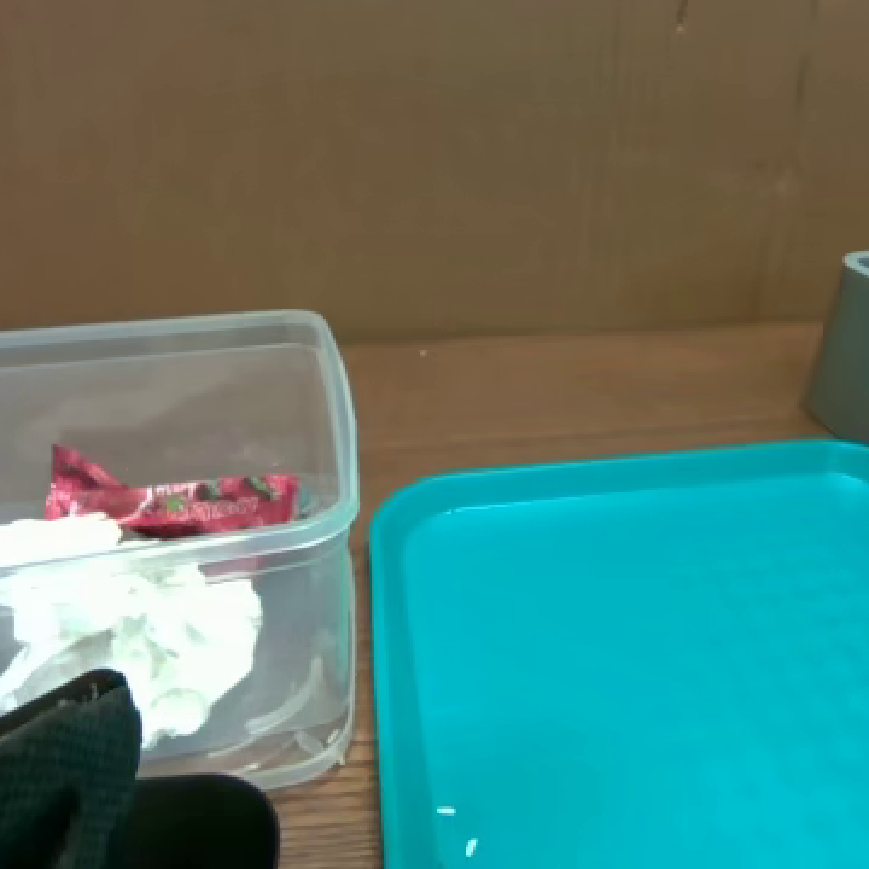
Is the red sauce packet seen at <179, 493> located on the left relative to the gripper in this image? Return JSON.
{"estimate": true}
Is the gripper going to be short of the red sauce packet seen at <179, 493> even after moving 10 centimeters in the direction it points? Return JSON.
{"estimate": true}
